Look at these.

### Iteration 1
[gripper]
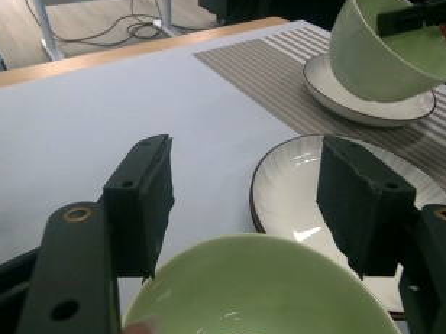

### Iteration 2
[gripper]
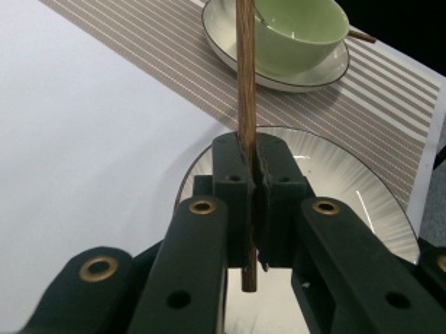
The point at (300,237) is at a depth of 78 millimetres.
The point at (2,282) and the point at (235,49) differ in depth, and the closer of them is the point at (2,282).
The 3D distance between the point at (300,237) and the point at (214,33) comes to 327 millimetres.
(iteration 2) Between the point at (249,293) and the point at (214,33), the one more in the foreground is the point at (249,293).
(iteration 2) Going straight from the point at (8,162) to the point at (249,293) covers 201 millimetres.
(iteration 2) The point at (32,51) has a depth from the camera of 302 millimetres.
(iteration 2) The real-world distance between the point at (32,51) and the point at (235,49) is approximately 210 millimetres.
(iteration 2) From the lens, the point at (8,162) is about 235 millimetres away.
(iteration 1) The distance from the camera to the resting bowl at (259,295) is 186 millimetres.
